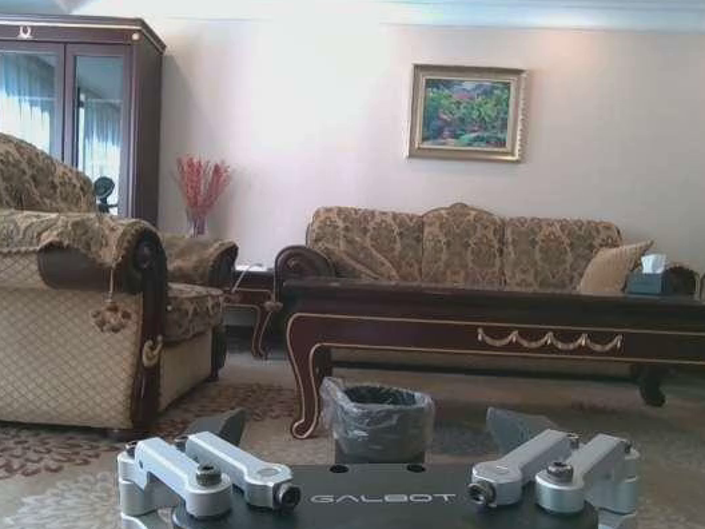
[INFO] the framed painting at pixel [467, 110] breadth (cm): 77.2
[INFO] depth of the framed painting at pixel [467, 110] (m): 3.637
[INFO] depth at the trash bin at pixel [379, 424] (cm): 113.5
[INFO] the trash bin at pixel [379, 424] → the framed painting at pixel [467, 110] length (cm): 306.8
